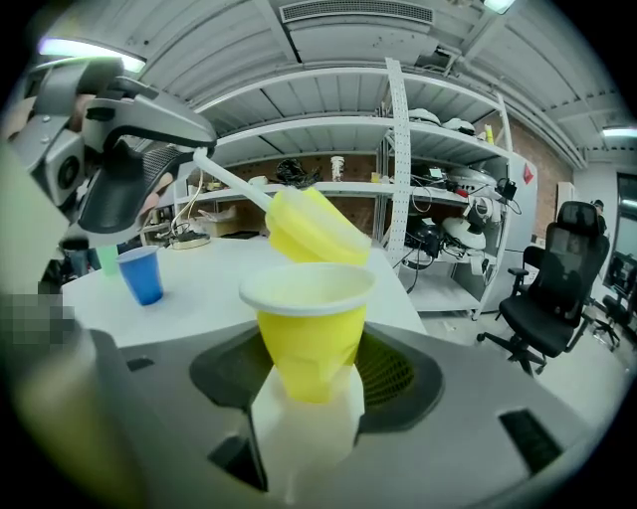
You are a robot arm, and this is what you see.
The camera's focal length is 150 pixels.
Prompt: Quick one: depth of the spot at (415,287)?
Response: Roughly 129.3 cm.

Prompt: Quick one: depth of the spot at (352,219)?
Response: Roughly 156.3 cm.

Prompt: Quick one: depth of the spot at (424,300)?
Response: Roughly 110.4 cm.

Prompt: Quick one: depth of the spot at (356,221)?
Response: Roughly 155.9 cm.

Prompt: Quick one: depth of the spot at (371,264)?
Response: Roughly 33.9 cm.

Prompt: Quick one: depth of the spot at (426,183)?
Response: Roughly 83.4 cm.

